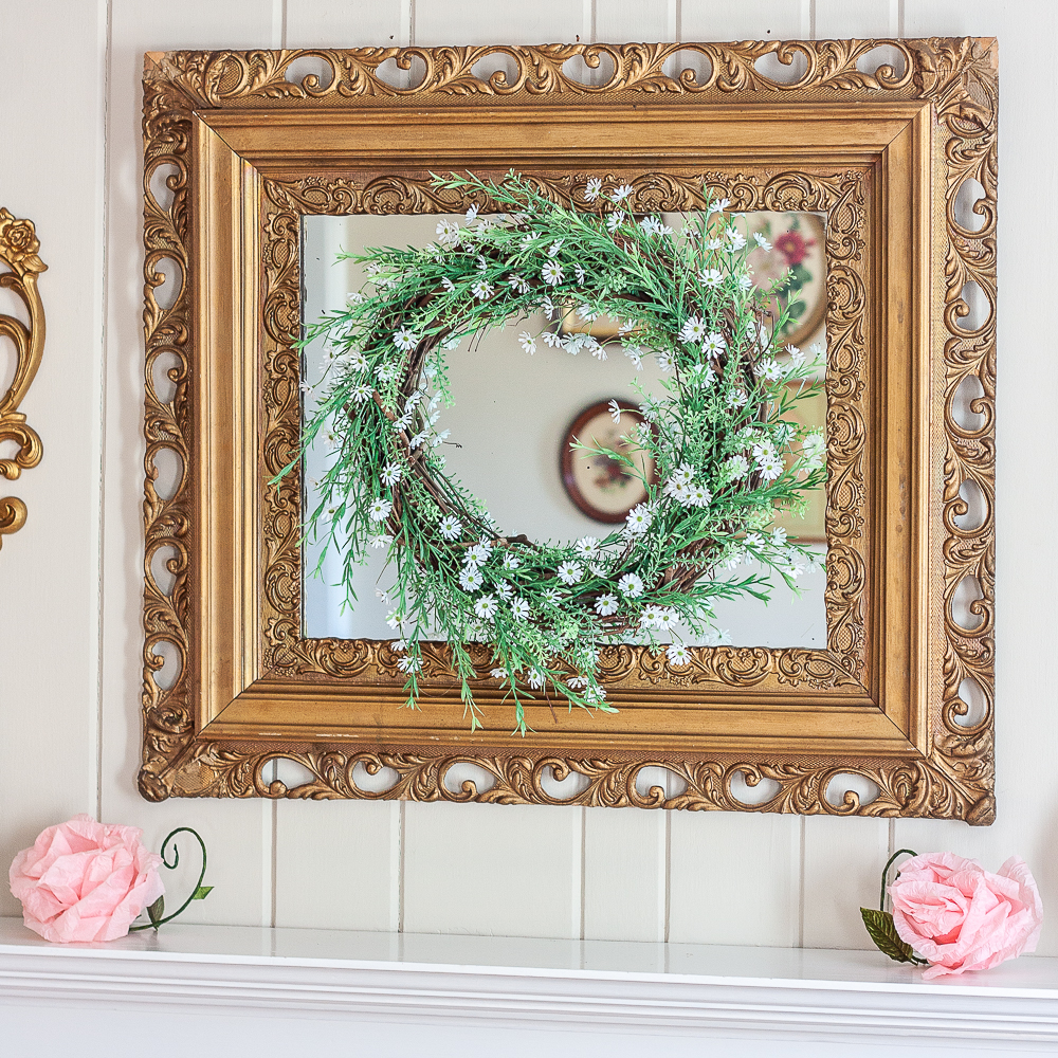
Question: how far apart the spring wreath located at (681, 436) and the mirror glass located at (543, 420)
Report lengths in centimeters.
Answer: 12.5 cm.

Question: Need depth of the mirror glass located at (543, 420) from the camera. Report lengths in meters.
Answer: 1.256 m.

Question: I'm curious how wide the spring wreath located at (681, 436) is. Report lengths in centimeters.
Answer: 49.3 cm.

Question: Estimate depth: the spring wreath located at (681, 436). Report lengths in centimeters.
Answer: 123.5 cm.

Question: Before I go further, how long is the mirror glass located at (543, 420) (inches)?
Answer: 18.8 in.

